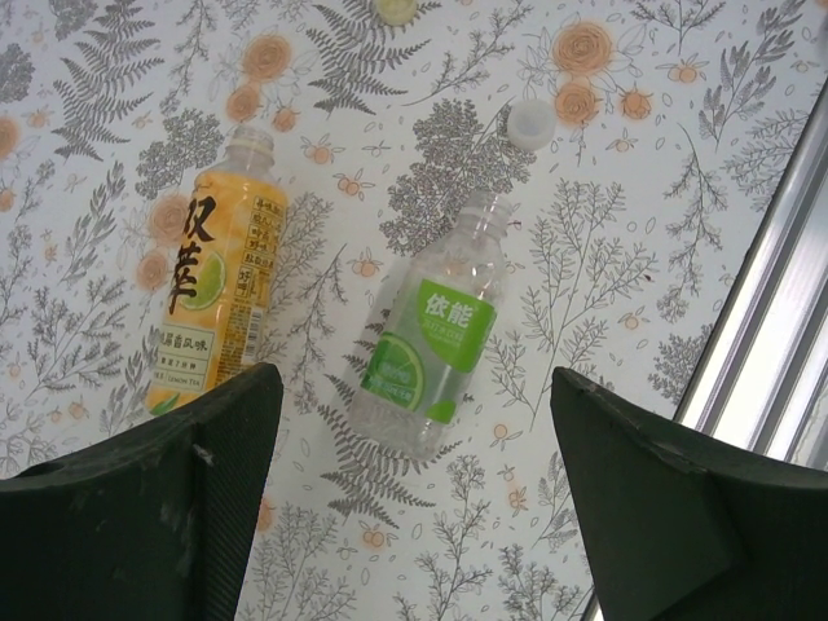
> Sweeping your eyes across the image from right to left, which do you reach first, the yellow label seen at (214, 304) or the white cap seen at (527, 123)?
the white cap
> With x increasing toward the image's left edge, which of the green label seen at (434, 342) or the yellow label seen at (214, 304) has the smaller x?
the green label
